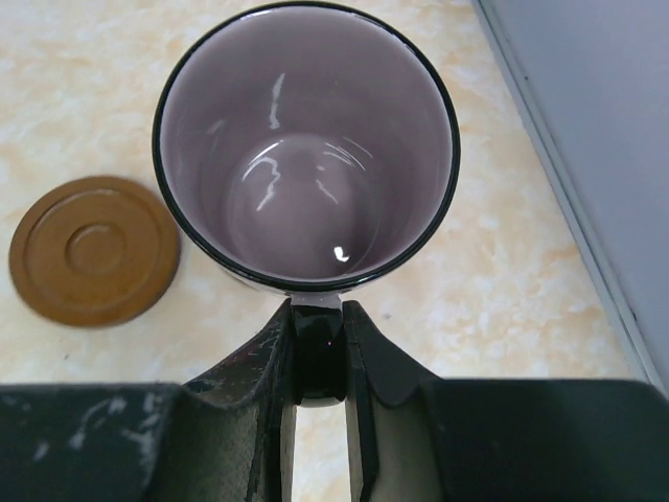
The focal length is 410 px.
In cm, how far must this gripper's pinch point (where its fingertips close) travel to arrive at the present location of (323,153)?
6.5

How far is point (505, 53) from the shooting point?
389mm

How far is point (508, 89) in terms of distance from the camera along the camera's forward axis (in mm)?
368

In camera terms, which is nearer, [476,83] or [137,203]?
[137,203]

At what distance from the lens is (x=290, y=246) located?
17.0 centimetres

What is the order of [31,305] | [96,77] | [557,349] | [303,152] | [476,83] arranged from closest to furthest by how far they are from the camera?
[303,152] < [31,305] < [557,349] < [96,77] < [476,83]

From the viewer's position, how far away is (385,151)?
155 millimetres

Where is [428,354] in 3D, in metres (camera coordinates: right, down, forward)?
(0.067, 0.071, 0.294)

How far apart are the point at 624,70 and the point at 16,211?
46.7 cm

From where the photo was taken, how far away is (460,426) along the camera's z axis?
0.129ft

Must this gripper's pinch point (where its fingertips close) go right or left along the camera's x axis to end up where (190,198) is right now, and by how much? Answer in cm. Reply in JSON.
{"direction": "left", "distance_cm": 4.2}

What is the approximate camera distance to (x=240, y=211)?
0.537ft

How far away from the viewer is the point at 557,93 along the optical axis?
37.8cm

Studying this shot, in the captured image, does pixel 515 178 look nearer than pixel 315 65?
No

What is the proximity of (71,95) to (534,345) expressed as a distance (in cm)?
40.7

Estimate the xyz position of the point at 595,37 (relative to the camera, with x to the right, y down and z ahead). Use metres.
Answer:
(0.213, -0.177, 0.330)

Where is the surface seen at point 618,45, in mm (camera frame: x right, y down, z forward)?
(220, -162, 314)

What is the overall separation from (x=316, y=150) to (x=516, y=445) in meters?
0.151

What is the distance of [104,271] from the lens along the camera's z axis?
0.279 meters

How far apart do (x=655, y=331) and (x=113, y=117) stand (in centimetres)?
46.1

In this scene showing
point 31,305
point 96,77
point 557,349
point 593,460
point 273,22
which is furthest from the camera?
point 96,77

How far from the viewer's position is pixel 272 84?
0.146m

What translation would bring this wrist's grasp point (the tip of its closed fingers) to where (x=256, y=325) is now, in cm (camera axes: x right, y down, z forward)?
(-5.1, 3.0, 13.8)

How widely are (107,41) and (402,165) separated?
1.056ft

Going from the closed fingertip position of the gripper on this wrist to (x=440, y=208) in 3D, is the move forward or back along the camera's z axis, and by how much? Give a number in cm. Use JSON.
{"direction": "back", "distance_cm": 3.6}

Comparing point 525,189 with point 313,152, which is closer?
point 313,152

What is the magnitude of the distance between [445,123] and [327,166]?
6.1cm
